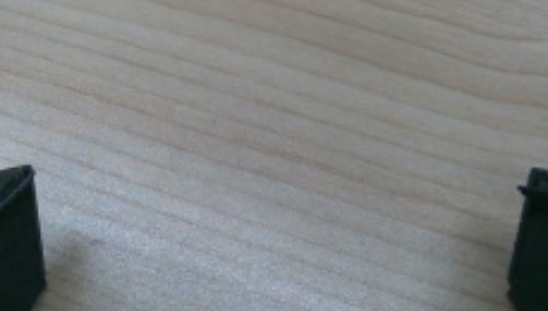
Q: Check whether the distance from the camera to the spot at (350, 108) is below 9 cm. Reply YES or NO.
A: NO.
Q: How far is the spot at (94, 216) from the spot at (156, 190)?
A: Around 1.4 cm.
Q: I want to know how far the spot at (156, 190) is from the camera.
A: Around 10.9 cm.
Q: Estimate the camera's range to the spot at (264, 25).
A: Around 12.9 cm.
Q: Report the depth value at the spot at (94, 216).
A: Around 10.5 cm.
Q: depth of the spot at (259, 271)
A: Around 10.3 cm.
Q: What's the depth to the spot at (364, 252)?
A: Around 10.6 cm.
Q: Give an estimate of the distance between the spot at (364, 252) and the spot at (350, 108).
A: Around 3.3 cm.
